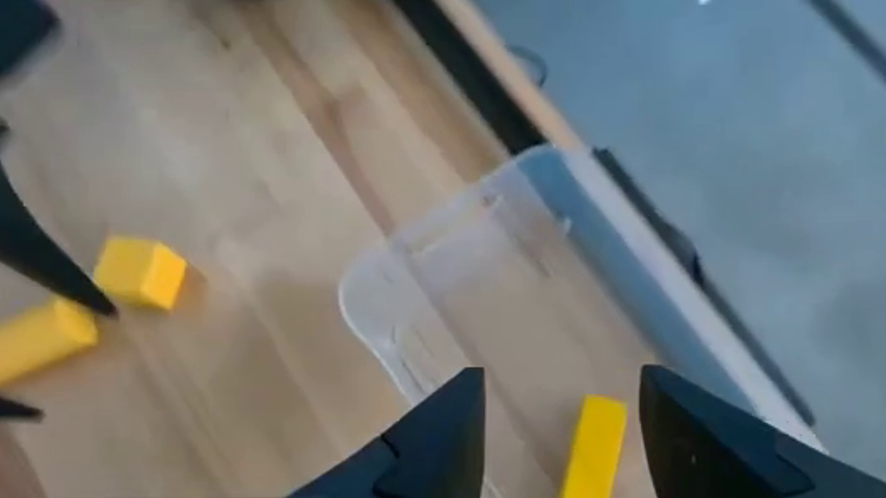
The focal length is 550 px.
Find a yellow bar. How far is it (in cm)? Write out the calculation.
Position in the image: (589, 470)
Edge pixels: (567, 466), (614, 475)
Span in pixels = √((614 - 567)² + (475 - 466)²) = 48 px
Physical span ≈ 2.6 cm
Distance = focal length × physical span / span in pixels = 550 × 2.6 / 48 = 29.8 cm
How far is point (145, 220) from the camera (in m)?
0.329
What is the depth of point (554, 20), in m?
1.441
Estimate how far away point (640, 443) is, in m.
0.314
